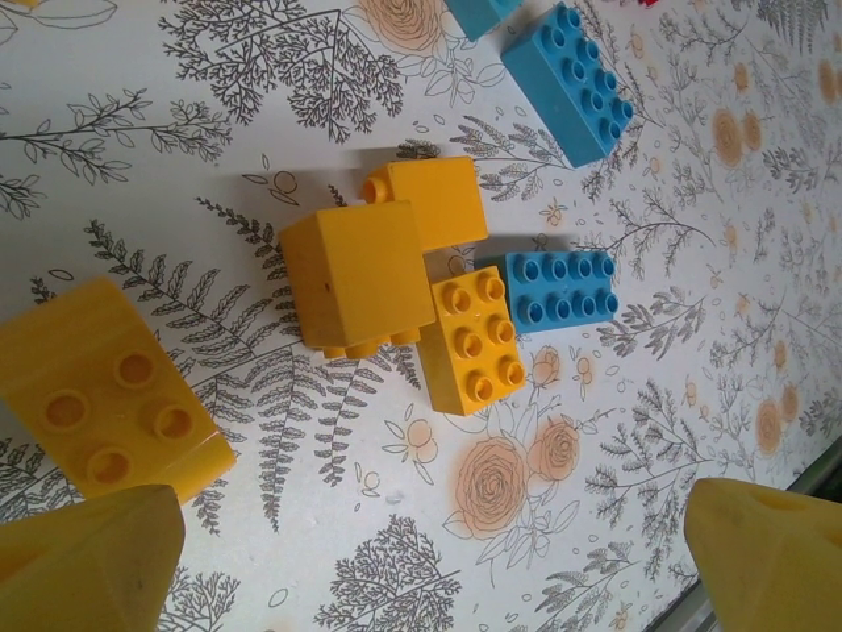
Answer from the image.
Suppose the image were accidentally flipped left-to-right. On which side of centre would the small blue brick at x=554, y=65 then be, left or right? left
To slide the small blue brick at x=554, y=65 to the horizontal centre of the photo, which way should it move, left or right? left
